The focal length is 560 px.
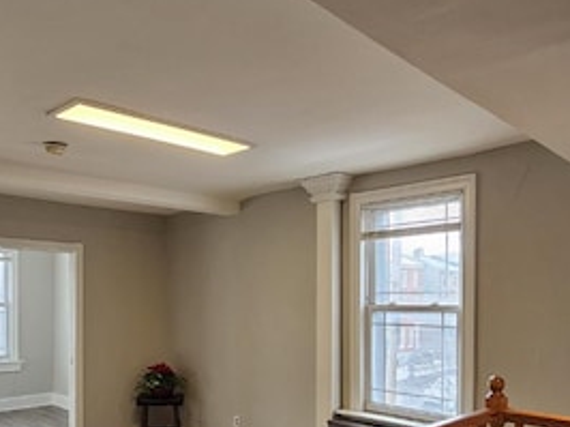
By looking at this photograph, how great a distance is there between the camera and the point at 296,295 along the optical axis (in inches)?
186

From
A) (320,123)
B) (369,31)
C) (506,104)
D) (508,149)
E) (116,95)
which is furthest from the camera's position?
(508,149)

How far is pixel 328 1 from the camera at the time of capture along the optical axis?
1451 millimetres

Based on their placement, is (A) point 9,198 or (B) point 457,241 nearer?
(B) point 457,241

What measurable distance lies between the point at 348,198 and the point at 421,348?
126cm

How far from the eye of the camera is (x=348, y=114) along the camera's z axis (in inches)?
121

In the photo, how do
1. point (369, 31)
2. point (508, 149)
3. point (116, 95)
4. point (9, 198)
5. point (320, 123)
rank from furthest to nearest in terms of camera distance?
point (9, 198)
point (508, 149)
point (320, 123)
point (116, 95)
point (369, 31)

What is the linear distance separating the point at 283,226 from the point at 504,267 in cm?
186

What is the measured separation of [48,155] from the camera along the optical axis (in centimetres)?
365

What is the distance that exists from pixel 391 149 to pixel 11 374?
6.00 meters

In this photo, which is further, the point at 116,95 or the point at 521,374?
the point at 521,374

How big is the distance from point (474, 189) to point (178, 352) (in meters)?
3.34

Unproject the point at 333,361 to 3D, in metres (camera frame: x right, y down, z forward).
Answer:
(0.36, 1.17, 4.26)

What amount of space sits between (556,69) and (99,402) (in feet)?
15.4

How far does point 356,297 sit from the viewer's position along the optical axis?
4328mm

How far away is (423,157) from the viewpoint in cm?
400

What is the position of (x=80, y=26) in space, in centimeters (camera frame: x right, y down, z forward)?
(-72, -63, 202)

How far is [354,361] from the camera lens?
4.25 m

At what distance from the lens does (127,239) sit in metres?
5.58

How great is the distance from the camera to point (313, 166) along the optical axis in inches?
164

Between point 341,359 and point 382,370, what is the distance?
1.05 ft

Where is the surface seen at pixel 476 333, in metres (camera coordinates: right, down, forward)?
(1.21, 0.81, 3.70)
